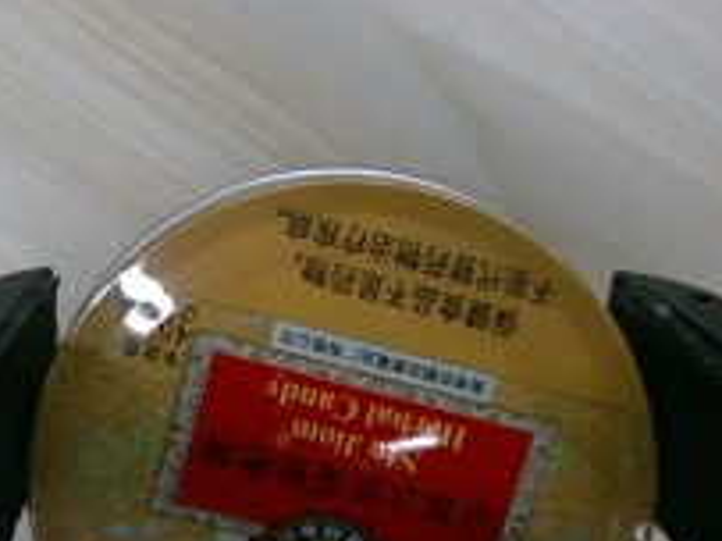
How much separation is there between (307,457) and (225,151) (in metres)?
0.07

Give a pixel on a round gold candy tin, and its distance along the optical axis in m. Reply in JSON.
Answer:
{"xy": [339, 446], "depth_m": 0.073}

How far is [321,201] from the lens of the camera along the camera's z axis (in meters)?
0.07

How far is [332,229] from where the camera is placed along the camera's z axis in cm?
7.2

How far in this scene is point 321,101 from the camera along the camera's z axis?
0.450 feet

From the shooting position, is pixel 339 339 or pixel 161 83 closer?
pixel 339 339

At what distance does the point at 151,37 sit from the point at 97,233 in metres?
0.04

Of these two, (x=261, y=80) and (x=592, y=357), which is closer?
(x=592, y=357)

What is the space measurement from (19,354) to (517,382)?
0.165 feet

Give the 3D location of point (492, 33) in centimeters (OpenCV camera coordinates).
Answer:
(2.3, -4.2, 14.2)

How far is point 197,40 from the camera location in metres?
0.13

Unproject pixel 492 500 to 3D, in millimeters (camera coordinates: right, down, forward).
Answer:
(12, 22, 76)

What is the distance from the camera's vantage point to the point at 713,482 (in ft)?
0.26

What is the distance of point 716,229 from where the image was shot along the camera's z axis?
0.15 meters

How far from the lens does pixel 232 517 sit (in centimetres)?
7.3

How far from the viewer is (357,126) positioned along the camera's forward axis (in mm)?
139

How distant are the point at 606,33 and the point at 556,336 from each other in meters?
0.09
